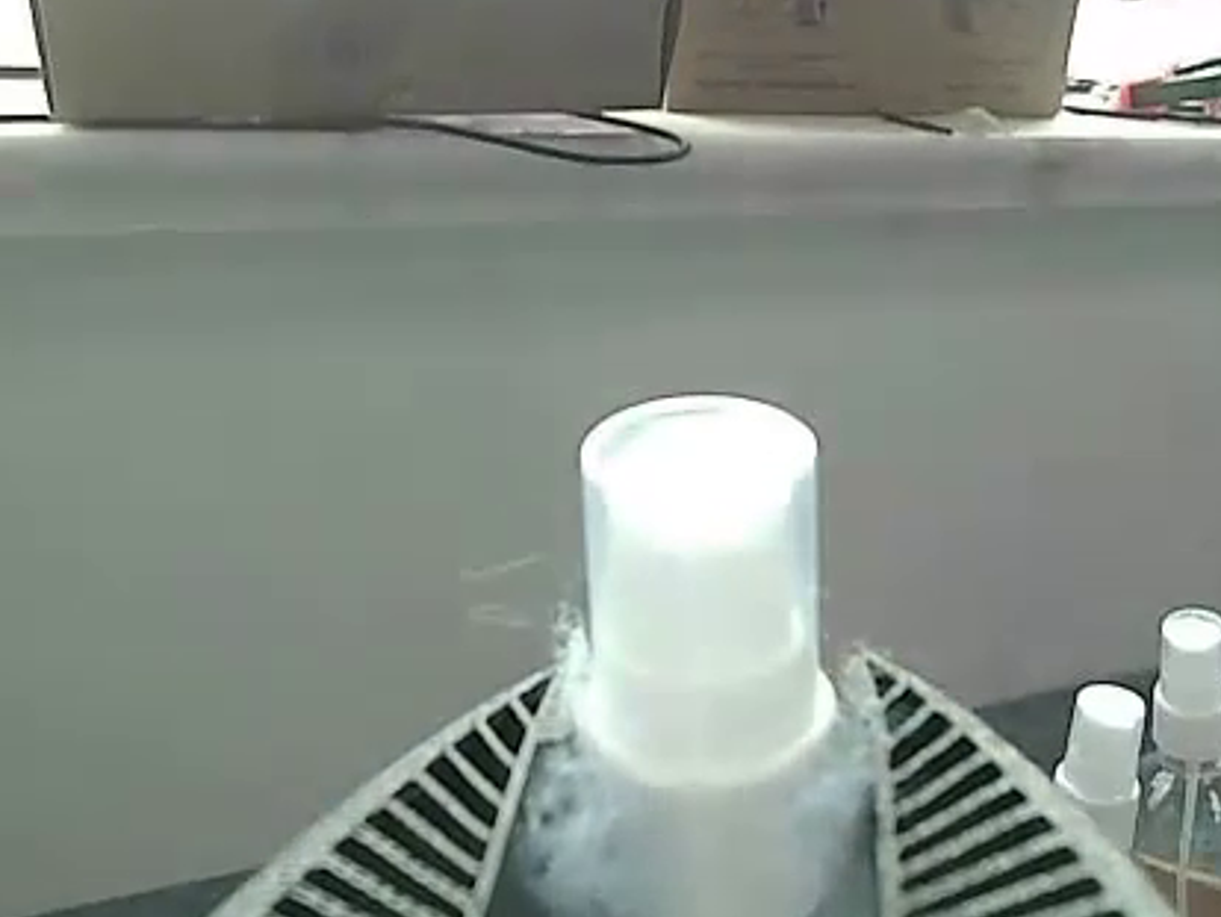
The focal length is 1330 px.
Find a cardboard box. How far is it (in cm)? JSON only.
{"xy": [172, 25], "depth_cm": 36.2}
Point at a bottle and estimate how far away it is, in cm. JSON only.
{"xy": [1104, 723], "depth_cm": 38.4}
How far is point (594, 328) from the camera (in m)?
0.490
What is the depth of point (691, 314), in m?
0.505
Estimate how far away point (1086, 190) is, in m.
0.490
